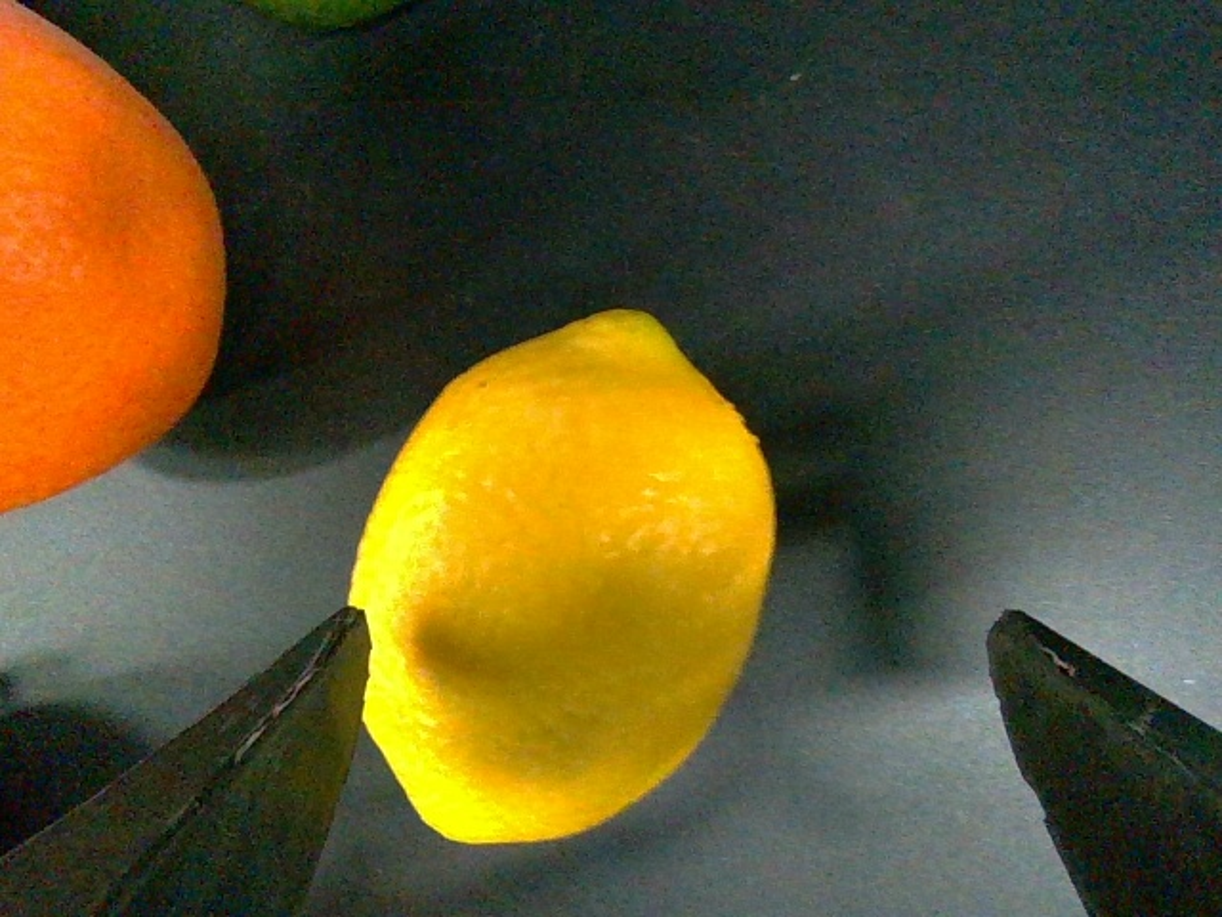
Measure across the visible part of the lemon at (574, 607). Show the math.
Actual size ≈ 6.4 cm
Opposite edges: (438, 402), (679, 764)
Apparent size = √((679 - 438)² + (764 - 402)²) = 435 px
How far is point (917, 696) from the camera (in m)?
0.149
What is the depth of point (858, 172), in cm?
15.0
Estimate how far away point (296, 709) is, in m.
0.080
